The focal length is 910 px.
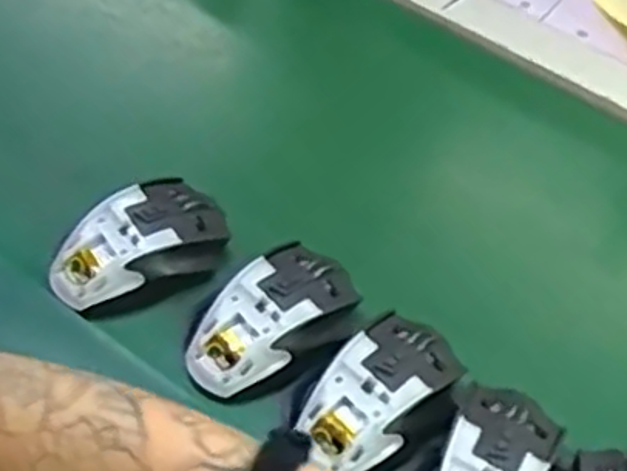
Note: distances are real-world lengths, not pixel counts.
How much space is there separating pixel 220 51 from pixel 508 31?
24.2cm

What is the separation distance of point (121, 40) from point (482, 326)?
0.415 metres

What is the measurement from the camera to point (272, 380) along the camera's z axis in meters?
0.543

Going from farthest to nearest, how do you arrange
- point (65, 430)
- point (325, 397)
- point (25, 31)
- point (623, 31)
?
point (623, 31), point (25, 31), point (325, 397), point (65, 430)

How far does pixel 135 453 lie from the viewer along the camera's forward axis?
1.234 feet

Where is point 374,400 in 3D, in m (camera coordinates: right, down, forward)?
(0.034, 0.093, 0.517)

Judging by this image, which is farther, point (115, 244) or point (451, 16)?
point (451, 16)

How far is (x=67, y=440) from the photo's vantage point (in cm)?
37.6

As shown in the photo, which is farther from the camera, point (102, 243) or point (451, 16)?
point (451, 16)

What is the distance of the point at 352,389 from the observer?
519 millimetres

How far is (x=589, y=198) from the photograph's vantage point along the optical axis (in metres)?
0.800

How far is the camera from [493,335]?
851mm

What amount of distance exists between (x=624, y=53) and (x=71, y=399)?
57.1 centimetres

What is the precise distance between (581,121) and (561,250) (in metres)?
0.115

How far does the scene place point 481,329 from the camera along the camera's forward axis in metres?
0.857

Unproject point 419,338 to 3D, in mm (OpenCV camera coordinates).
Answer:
(63, 62, 553)

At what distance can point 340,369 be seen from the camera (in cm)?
52.2

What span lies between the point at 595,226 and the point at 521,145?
0.311 feet

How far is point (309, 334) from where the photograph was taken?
0.541m

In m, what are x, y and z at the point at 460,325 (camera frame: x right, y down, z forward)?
(0.138, 0.084, 0.869)

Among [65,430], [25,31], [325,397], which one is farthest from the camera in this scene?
[25,31]

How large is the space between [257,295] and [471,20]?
0.358 meters
